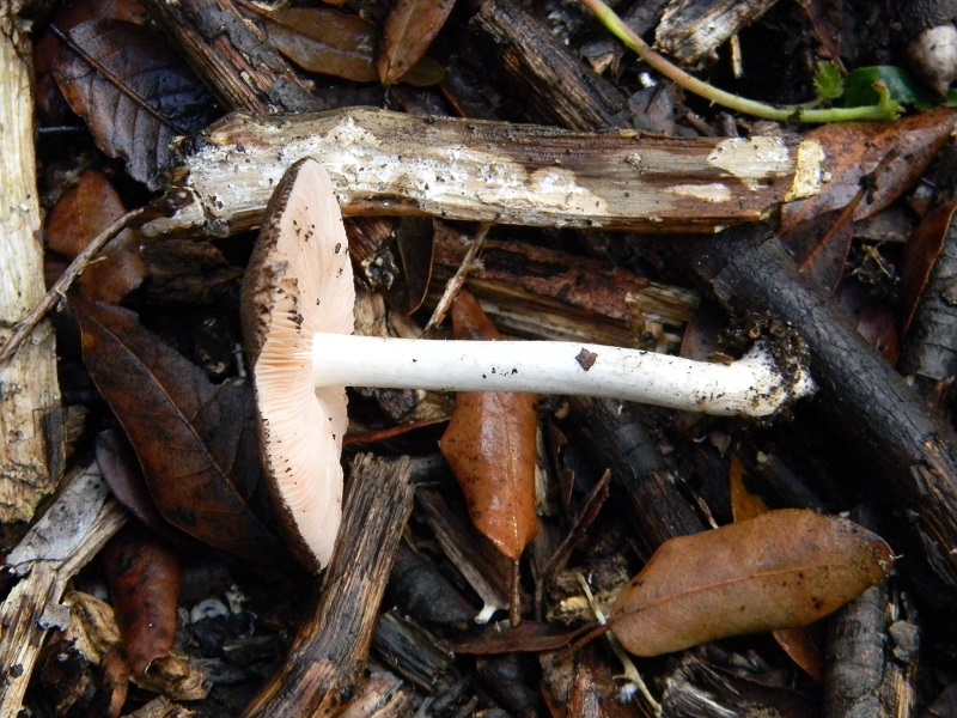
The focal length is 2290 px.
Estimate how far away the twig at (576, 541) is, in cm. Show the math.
Endpoints: (609, 470), (536, 607)
True span ≈ 3.2 cm
Span in pixels = √((609 − 536)² + (607 − 470)²) = 155 px
Distance from the camera = focal length × true span / span in pixels = 2290 × 3.2 / 155 = 47.3 cm
